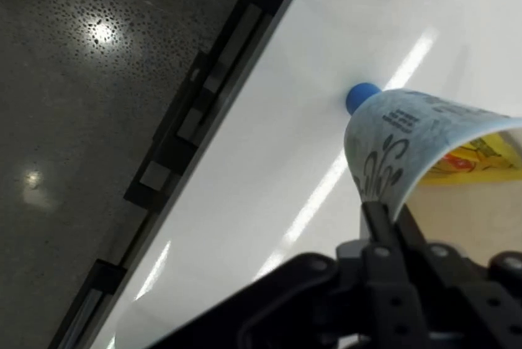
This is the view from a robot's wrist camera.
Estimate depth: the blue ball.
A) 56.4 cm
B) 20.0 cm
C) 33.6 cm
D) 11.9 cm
C)
